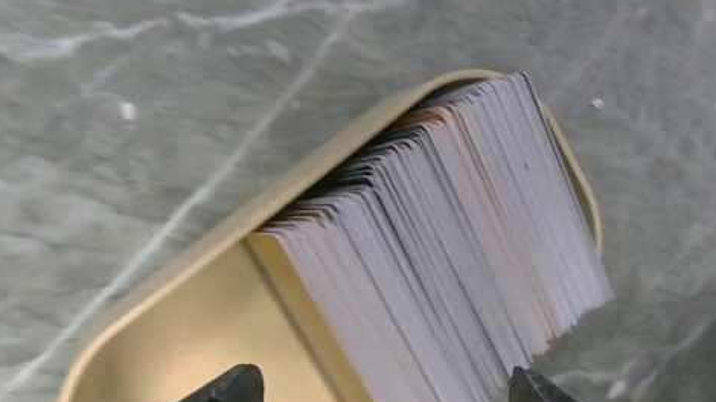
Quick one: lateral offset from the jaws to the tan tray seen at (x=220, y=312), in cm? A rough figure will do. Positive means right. -6
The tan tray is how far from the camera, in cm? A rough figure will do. 23
